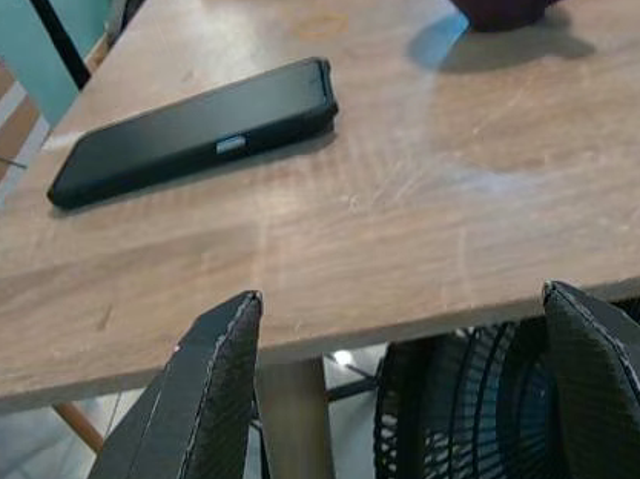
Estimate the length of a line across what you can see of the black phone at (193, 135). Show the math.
Physical span ~ 16.5 cm
Edges: (53, 183), (332, 89)
Apparent span = sqrt((332 - 53)**2 + (183 - 89)**2) = 294 px
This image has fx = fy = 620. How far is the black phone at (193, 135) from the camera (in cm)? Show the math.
Distance from the camera = focal length * physical span / apparent span = 620 * 16.5 / 294 = 34.8 cm
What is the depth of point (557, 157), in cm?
26.4
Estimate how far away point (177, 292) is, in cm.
26.1
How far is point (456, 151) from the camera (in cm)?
28.7
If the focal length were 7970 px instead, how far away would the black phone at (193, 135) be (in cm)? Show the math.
Distance from the camera = focal length * physical span / apparent span = 7970 * 16.5 / 294 = 447.3 cm
